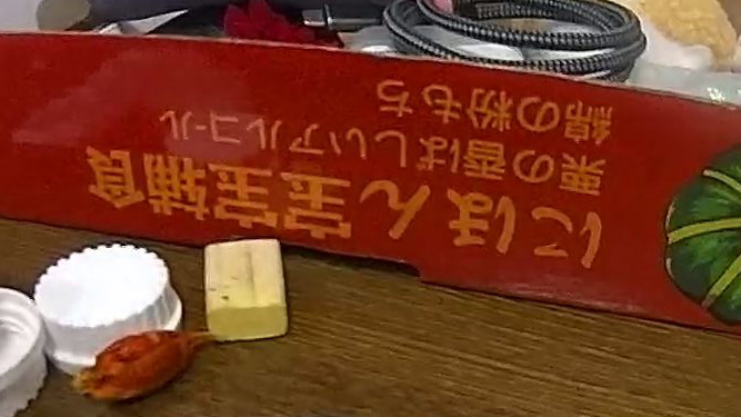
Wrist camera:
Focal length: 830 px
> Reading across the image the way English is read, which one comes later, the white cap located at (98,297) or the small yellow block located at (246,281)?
The small yellow block
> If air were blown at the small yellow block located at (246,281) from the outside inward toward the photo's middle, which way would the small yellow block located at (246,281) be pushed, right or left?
Right
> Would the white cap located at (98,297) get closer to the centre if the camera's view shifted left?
Yes
